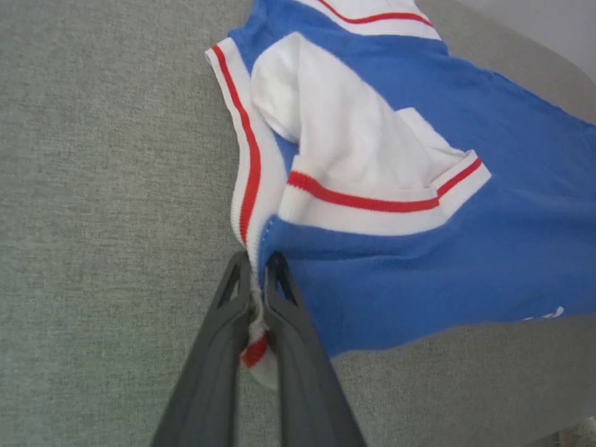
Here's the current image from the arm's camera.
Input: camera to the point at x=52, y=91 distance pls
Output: 0.141 metres
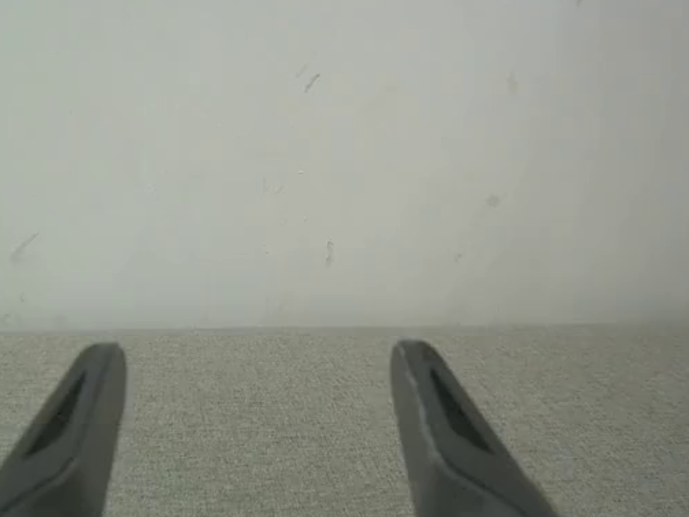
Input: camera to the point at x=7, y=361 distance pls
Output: 0.340 metres
